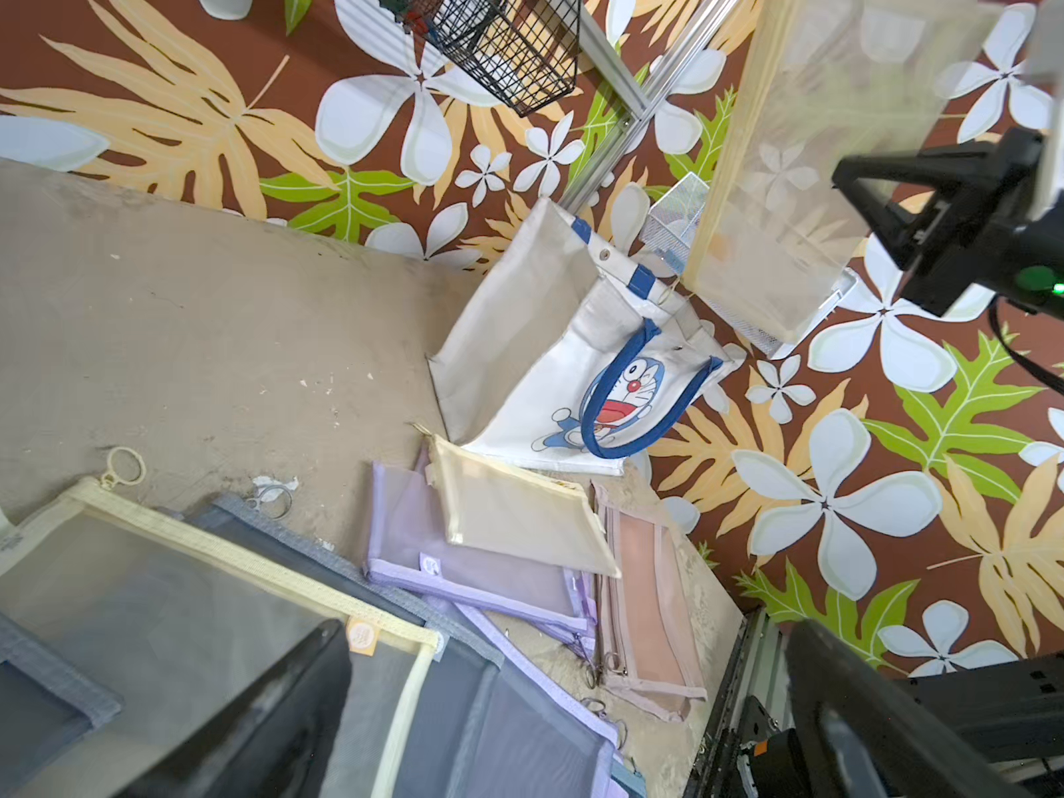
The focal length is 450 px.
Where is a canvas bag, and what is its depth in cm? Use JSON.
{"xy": [575, 361], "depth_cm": 45.6}
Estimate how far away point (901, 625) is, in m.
0.638
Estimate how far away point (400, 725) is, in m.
0.262
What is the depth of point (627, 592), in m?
0.505
